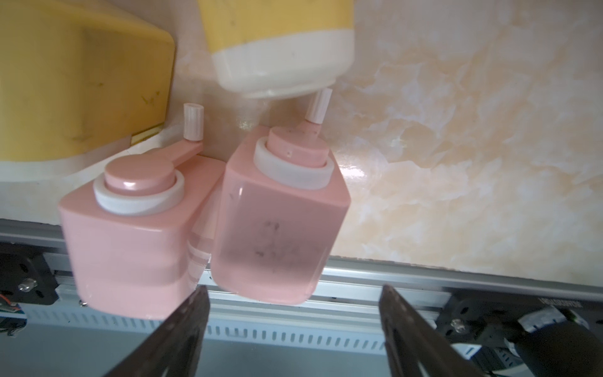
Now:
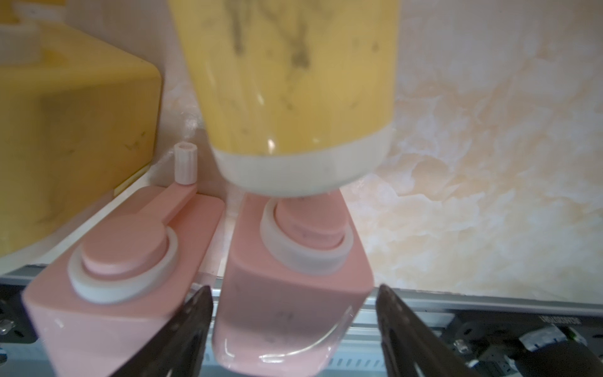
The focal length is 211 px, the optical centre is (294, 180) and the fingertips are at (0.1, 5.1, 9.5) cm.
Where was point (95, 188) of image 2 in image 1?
[117, 127]
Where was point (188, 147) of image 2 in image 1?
[196, 106]
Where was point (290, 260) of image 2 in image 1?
[278, 174]
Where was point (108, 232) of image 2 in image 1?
[127, 161]
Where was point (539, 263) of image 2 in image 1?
[532, 238]
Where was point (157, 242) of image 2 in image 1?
[168, 171]
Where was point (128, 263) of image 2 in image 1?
[144, 182]
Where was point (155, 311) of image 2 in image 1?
[166, 224]
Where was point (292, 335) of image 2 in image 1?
[279, 248]
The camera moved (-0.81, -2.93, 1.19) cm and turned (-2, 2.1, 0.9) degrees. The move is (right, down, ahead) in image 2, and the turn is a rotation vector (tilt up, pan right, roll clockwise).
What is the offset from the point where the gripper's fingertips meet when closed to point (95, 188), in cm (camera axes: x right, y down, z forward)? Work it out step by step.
In image 1: (117, 127)
Lens distortion: small
Without the rotation = (117, 127) rotated by (2, -2.1, -0.9) degrees = (101, 120)
Disparity in y = 120 - 188 = -68 px
Pixels from centre = 120 - 180 = -60 px
Depth = (focal length · move down - pixels from centre · move ahead) / disparity = (211 · (-2.93) - (-60) · 1.19) / (-68) = (-618.23 - (-71.4)) / (-68) = -546.83 / (-68) = 8.0 cm
Right of the camera = (x - centre x) · depth / focal length = (95 - 294) · 8.0 / 211 = -7.5 cm
Down from the camera = (y - centre y) · depth / focal length = (188 - 180) · 8.0 / 211 = 0.3 cm
From the fingertips = (right, down, depth) - fingertips = (-7.5, 0.3, 8.0) - (0.1, 5.1, 9.5) = (-7.6, -4.8, -1.5) cm
If I closed now, would that point be between the fingertips? no
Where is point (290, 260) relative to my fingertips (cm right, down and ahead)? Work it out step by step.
In image 1: (278, 174)
Lens distortion: small
Without the rotation = (278, 174) rotated by (2, -2.1, -0.9) degrees = (270, 167)
Disparity in y = 167 - 260 = -93 px
Pixels from centre = 167 - 180 = -13 px
Depth = (focal length · move down - pixels from centre · move ahead) / disparity = (211 · (-2.93) - (-13) · 1.19) / (-93) = (-618.23 - (-15.47)) / (-93) = -602.76 / (-93) = 6.5 cm
Right of the camera ≈ -0.1 cm
Down from the camera ≈ 2.3 cm
From the fingertips = (right, down, depth) - fingertips = (-0.1, 2.3, 6.5) - (0.1, 5.1, 9.5) = (-0.2, -2.8, -3.0) cm
If I closed now, would that point be between the fingertips? no
